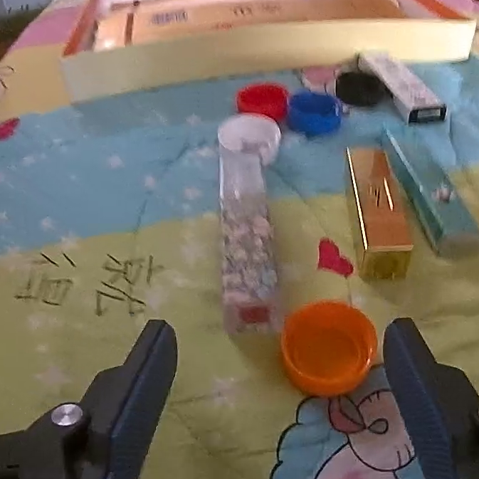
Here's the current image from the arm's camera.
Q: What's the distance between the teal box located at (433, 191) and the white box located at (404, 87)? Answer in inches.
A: 4in.
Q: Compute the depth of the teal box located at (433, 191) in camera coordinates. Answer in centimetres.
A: 18cm.
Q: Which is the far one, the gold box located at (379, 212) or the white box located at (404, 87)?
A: The white box.
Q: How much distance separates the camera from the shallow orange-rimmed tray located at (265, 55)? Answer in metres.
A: 0.27m.
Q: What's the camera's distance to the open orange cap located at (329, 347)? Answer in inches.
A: 5in.
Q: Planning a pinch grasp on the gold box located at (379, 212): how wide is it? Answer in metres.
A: 0.02m.
